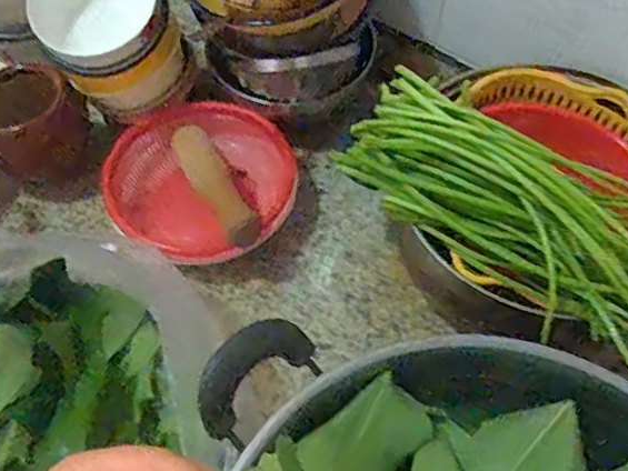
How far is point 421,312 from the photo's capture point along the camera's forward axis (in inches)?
23.09

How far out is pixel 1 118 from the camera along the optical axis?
619 mm

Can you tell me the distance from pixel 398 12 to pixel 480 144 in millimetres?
225

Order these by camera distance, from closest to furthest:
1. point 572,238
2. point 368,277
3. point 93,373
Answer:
1. point 572,238
2. point 93,373
3. point 368,277

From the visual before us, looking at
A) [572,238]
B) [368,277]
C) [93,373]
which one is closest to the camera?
[572,238]

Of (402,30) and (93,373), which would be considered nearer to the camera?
(93,373)

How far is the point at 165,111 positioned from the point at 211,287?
189 millimetres

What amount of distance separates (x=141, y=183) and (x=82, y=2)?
0.18m

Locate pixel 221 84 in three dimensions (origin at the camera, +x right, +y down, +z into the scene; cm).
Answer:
(-9.2, -15.0, 63.8)

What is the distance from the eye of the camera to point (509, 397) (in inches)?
17.85

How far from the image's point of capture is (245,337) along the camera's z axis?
0.42 metres

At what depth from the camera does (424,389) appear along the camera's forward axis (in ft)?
1.49

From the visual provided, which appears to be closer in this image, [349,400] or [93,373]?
[349,400]

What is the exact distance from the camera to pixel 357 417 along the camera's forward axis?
1.458 feet

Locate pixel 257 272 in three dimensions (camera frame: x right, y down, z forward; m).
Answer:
(-0.053, 0.035, 0.603)

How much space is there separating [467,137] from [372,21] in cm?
21.8

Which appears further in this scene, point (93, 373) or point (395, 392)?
point (93, 373)

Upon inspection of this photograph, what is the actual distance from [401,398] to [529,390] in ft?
0.29

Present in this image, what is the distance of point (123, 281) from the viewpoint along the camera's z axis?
1.832 feet

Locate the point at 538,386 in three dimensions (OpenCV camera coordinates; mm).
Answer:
(155, 104, 452)

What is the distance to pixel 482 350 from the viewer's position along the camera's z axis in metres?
0.46

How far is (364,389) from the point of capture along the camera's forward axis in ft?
1.47

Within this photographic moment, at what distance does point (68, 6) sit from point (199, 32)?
12.9cm
